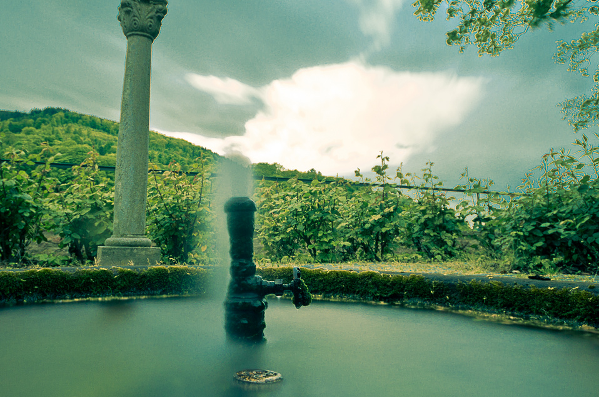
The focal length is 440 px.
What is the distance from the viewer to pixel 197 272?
308 inches

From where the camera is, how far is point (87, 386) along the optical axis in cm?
303

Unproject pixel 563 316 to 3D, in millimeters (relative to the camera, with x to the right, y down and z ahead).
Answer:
(3123, 1371, 5811)

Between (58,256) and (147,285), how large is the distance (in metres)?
3.50

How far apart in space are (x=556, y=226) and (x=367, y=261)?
4282mm

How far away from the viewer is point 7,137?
2473 cm

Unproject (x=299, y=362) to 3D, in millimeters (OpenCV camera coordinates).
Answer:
(-22, 1322, 3829)

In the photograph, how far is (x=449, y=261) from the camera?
37.0ft

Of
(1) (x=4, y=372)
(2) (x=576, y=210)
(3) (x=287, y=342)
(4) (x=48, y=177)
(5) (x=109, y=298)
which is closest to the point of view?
(1) (x=4, y=372)

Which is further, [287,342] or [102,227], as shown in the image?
[102,227]

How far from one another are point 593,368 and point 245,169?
367cm

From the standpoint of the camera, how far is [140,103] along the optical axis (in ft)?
28.1

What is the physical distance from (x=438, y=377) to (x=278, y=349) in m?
1.41

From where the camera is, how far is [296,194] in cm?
1217

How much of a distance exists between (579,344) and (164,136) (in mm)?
28843

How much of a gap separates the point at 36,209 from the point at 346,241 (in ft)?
23.9

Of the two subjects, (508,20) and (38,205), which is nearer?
(38,205)

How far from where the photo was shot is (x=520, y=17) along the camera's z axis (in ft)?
35.2

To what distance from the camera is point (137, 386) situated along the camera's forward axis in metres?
3.12

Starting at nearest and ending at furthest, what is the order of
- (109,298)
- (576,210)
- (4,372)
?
(4,372) < (109,298) < (576,210)

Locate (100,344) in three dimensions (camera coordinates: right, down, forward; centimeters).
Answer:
(-186, 134, 415)

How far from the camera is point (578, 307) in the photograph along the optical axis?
18.6ft
